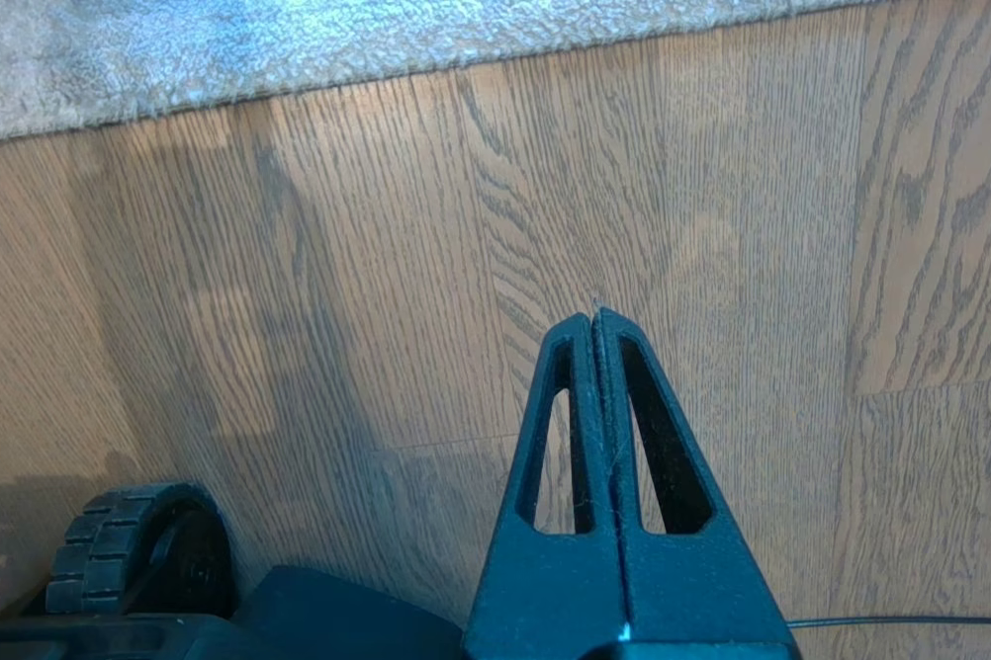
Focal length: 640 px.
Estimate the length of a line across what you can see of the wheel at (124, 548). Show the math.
True span ~ 13.2 cm
Edge pixels: (59, 548), (230, 550)
Apparent span = sqrt((230 - 59)**2 + (550 - 548)**2) = 171 px
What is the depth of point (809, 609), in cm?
56.7
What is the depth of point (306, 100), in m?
0.407
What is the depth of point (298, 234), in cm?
44.4
